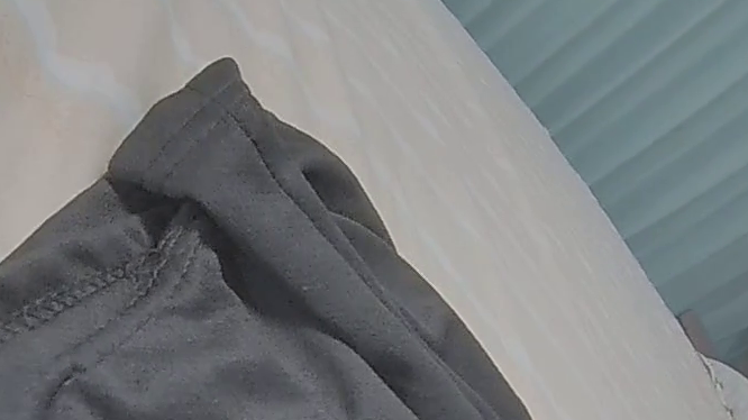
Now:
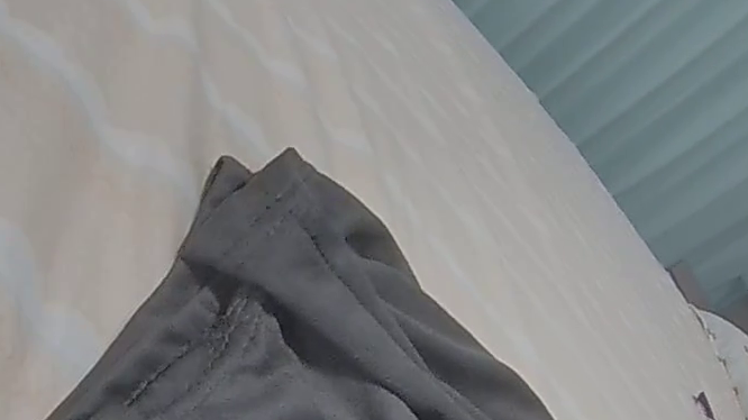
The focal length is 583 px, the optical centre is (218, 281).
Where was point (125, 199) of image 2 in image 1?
[57, 118]
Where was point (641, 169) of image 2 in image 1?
[651, 214]
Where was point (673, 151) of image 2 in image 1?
[683, 196]
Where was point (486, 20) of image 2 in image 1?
[500, 56]
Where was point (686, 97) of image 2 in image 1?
[699, 141]
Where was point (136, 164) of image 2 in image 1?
[78, 89]
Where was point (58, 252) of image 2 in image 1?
out of view
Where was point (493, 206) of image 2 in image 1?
[492, 214]
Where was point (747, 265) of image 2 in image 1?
out of view
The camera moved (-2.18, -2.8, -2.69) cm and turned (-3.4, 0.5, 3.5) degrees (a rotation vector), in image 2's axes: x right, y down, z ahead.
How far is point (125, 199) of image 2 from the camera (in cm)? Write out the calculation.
Match in image 1: (57, 118)
Lens distortion: small
Without the rotation = (57, 118) rotated by (3.4, -0.5, -3.5) degrees = (38, 90)
Shift in y = 90 - 199 = -109 px
Pixels from centre = 90 - 281 = -191 px
Depth = (focal length * move down - pixels from centre * move ahead) / shift = (583 * (-2.8) - (-191) * (-2.69)) / (-109) = (-1632.4 - 513.79) / (-109) = -2146.19 / (-109) = 19.7 cm
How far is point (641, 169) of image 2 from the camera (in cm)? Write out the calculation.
Match in image 1: (651, 214)
Lens distortion: too large to triangulate
Depth by eye ≈ 149.8 cm
